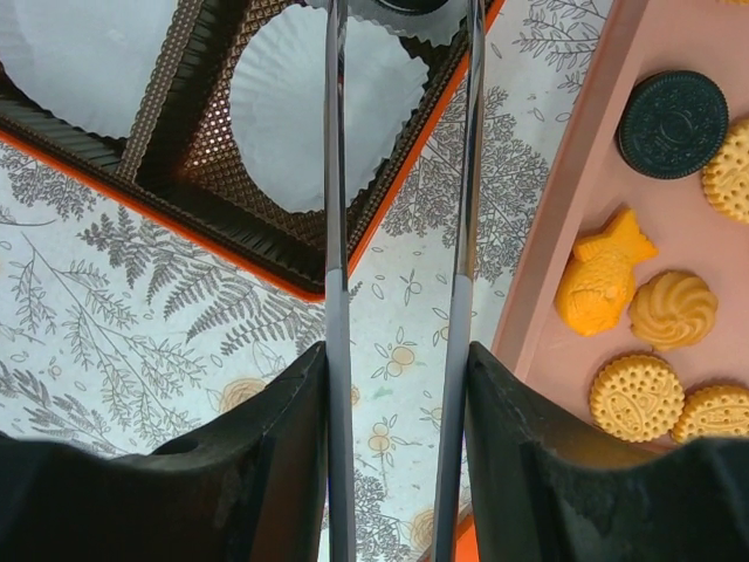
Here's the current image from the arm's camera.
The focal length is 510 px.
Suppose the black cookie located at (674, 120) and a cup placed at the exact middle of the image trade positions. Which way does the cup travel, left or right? right
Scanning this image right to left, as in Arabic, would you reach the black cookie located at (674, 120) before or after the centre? before
